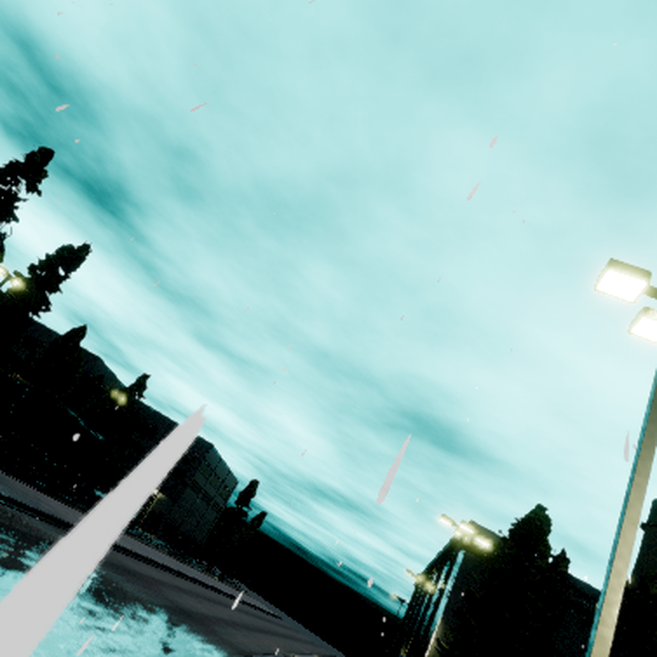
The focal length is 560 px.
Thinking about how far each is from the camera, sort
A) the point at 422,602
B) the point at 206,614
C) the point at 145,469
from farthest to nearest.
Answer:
the point at 422,602 > the point at 206,614 > the point at 145,469

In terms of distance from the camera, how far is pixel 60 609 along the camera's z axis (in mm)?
275

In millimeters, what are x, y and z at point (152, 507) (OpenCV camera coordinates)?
(-24915, 24141, 78928)

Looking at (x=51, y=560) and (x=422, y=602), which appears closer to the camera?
(x=51, y=560)

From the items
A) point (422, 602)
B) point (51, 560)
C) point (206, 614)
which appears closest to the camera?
point (51, 560)

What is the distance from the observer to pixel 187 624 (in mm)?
27049

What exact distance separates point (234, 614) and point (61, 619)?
135ft

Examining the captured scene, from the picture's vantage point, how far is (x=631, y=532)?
8.17m

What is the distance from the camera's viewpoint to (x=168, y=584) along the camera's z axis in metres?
38.1

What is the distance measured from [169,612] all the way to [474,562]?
3045 centimetres

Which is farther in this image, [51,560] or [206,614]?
[206,614]

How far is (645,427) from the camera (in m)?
8.80

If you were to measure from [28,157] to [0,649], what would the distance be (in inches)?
1793

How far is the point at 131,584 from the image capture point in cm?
2708

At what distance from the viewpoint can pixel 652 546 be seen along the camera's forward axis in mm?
56955

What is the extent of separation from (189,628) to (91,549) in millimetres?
29871

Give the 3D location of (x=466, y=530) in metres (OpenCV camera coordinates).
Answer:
(6.25, 9.25, 28.73)

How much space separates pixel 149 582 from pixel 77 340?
1739 inches

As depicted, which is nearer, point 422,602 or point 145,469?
point 145,469

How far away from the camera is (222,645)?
2829 cm

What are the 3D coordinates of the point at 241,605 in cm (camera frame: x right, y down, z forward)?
(-1101, 3225, 7060)

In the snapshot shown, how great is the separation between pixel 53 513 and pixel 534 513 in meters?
30.3

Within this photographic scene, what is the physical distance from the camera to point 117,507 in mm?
308
